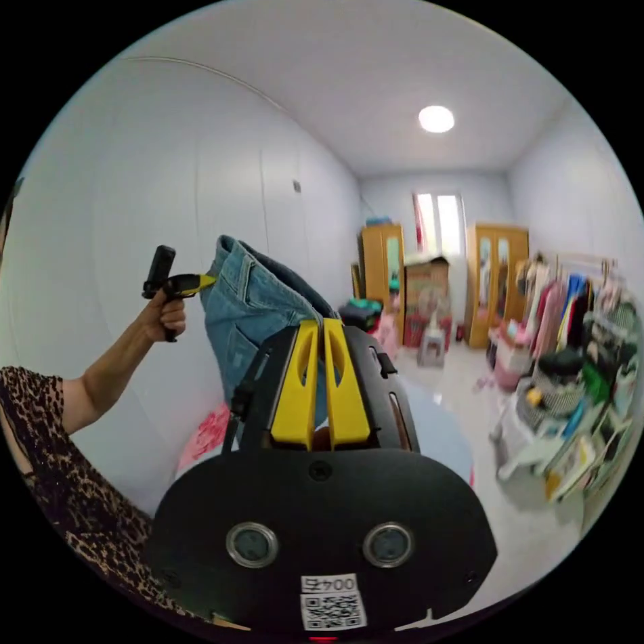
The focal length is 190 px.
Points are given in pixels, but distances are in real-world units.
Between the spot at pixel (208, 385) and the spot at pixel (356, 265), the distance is 9 ft.
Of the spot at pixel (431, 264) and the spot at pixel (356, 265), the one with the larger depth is the spot at pixel (356, 265).
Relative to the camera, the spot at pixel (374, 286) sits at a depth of 10 ft.
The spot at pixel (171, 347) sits 3 ft from the camera.
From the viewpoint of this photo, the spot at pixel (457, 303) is 10 ft away.
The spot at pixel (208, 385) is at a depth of 3 ft.
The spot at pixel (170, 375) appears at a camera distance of 3 ft.
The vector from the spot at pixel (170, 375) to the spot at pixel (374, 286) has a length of 10 ft.
